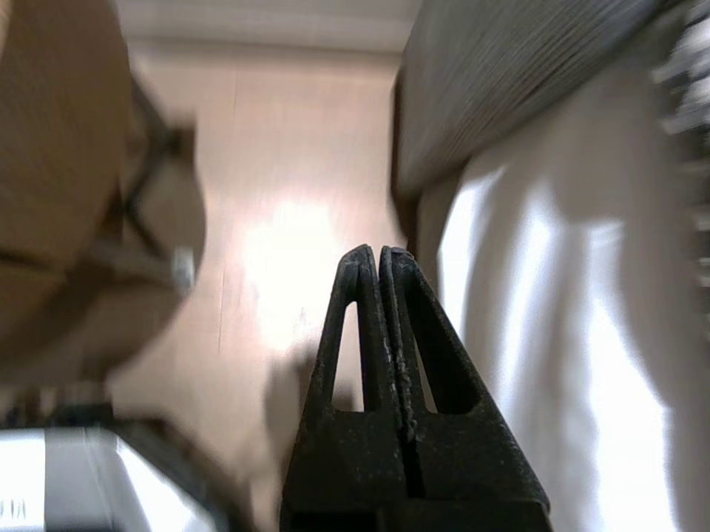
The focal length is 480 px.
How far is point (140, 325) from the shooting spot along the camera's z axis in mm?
681

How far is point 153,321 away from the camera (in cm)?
68.4

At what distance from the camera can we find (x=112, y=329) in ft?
2.218

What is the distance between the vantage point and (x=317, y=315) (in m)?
0.711

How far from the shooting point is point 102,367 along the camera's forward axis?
66.8 centimetres

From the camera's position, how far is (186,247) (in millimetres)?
704

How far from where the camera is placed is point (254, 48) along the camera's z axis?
777 mm
